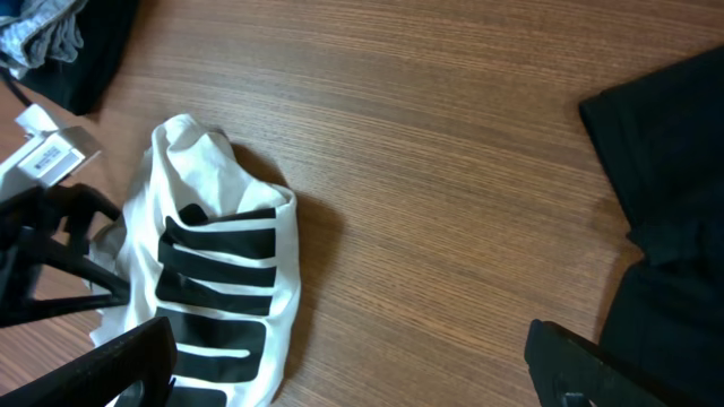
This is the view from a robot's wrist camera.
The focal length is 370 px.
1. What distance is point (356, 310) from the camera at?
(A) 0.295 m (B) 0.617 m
A
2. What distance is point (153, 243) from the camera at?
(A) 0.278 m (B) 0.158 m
A
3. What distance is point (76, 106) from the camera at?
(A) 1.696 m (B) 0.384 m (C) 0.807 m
B
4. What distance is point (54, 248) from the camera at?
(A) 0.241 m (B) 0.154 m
A
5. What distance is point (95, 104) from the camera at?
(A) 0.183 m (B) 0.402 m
B
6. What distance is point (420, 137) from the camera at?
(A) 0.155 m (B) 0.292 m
B
